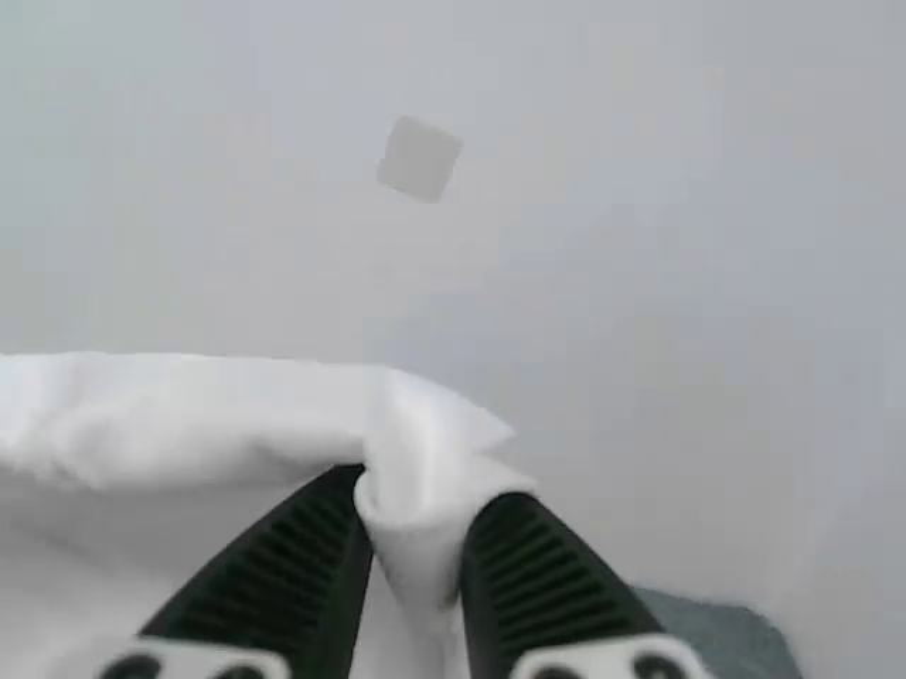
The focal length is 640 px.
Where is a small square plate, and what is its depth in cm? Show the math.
Pixel: (419, 157)
Edge pixels: (404, 194), (432, 126)
Apparent span = sqrt((432 - 404)^2 + (194 - 126)^2) = 74 px
True span ≈ 6.0 cm
Depth = focal length * true span / apparent span = 640 * 6.0 / 74 = 51.9 cm
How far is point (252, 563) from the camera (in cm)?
9.0
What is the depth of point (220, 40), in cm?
49.7
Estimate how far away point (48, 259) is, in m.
0.552
